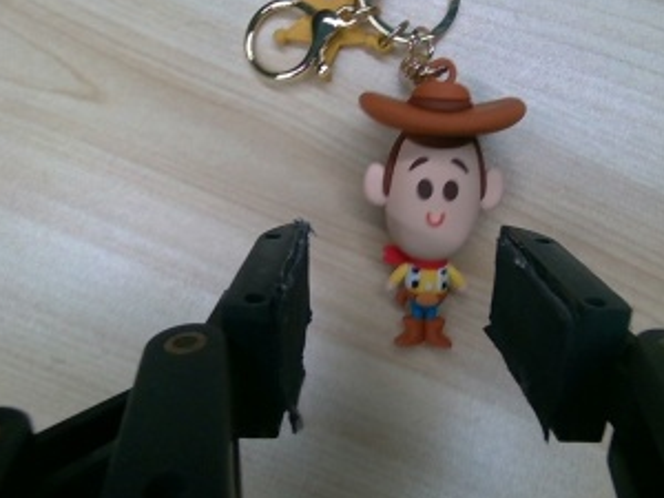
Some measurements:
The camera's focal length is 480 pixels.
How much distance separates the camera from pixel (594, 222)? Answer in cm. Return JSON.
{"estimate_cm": 13.5}
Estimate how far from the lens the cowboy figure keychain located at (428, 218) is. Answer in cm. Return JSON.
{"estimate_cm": 12.0}
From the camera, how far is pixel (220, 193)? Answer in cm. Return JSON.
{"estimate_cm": 14.5}
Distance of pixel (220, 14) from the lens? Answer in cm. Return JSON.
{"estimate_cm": 14.1}
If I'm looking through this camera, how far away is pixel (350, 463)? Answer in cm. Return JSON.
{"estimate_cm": 14.7}
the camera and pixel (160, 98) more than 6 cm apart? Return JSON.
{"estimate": true}
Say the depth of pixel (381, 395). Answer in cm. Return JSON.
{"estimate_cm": 14.5}
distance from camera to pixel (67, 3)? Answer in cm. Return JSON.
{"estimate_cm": 14.5}
